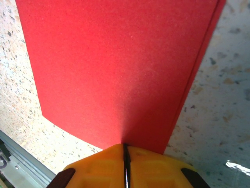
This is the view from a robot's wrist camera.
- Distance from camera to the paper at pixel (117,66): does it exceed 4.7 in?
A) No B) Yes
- A) No
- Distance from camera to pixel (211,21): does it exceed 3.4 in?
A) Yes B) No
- B) No
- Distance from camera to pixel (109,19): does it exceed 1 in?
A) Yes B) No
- A) Yes
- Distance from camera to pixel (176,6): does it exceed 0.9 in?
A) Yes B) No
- A) Yes
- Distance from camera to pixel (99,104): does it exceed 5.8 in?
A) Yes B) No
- B) No
